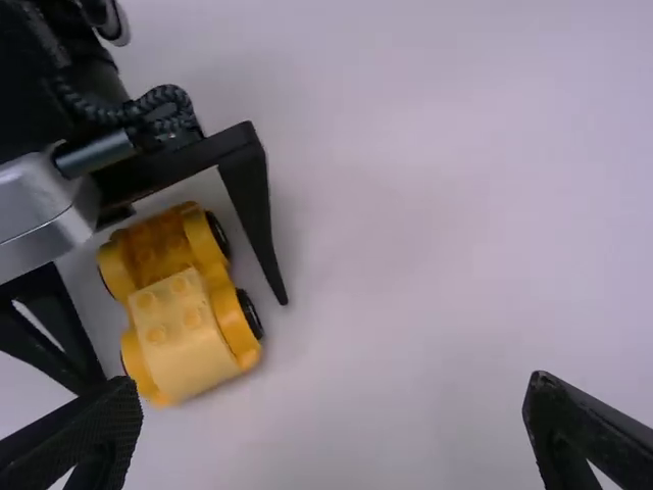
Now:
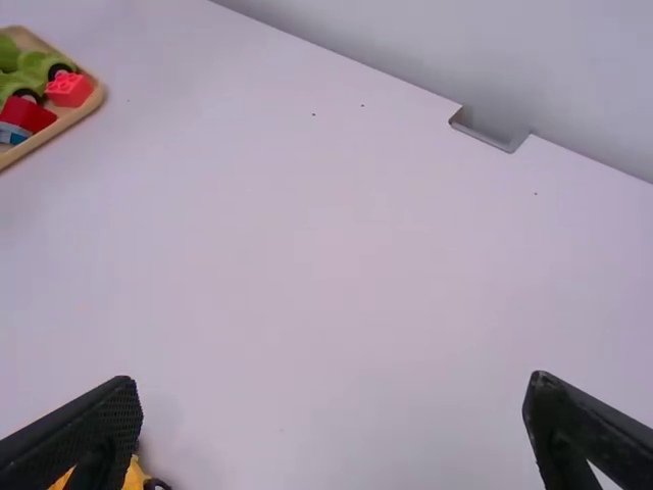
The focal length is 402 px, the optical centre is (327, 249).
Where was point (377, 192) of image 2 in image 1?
[572, 82]
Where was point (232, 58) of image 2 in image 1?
out of view
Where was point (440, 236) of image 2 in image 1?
[638, 157]
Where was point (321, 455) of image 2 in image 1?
[428, 338]
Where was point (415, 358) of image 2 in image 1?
[566, 279]
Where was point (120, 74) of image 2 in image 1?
out of view
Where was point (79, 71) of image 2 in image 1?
out of view
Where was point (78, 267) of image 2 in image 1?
[202, 55]
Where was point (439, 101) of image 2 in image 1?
out of view
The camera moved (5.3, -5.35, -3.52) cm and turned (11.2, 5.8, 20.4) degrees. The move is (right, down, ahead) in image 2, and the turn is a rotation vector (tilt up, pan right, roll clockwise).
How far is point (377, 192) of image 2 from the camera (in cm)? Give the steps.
In image 1: (572, 82)
Lens distortion: small
With the camera's turn undone = (572, 82) rotated by (-11.2, -5.8, -20.4) degrees = (454, 114)
Disparity in y = 114 - 192 = -78 px
Pixels from centre = 114 - 249 = -135 px
Depth = (focal length · move down - pixels from centre · move ahead) / disparity = (402 · (-5.35) - (-135) · (-3.52)) / (-78) = (-2150.7 - 475.2) / (-78) = -2625.9 / (-78) = 33.7 cm
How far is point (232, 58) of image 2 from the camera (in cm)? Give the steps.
In image 1: out of view, so can't triangulate
Depth ≈ 45.7 cm
